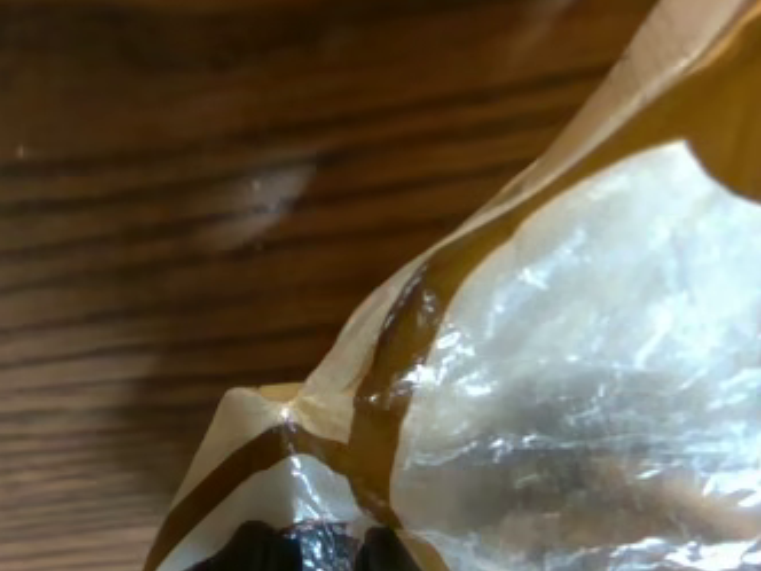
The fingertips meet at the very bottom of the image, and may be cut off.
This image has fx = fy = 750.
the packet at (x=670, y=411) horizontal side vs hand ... Right.
